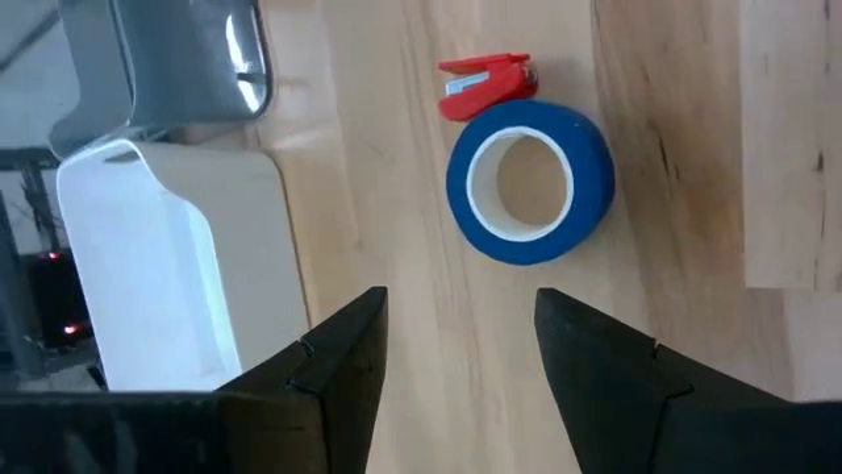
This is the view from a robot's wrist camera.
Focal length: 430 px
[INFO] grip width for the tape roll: 6cm
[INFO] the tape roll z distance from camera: 16cm
